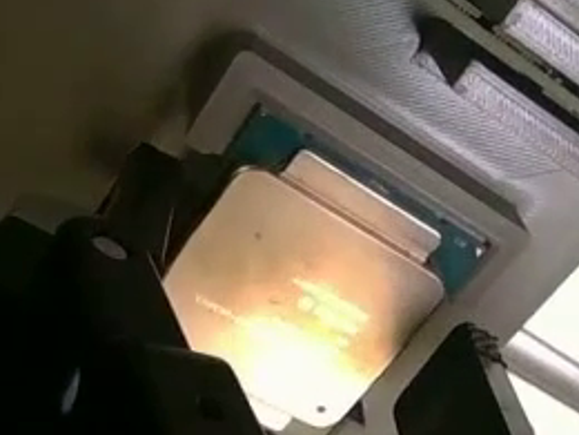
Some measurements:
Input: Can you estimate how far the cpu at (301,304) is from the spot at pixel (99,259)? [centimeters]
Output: approx. 5 centimeters
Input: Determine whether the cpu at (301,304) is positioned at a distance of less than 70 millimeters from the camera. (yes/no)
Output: no
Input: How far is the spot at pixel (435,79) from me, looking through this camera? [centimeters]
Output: approx. 15 centimeters
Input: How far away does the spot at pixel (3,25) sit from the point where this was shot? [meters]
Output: approx. 0.14 meters
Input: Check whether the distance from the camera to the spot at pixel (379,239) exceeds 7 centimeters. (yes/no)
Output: yes
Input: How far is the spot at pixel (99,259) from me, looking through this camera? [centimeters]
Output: approx. 11 centimeters
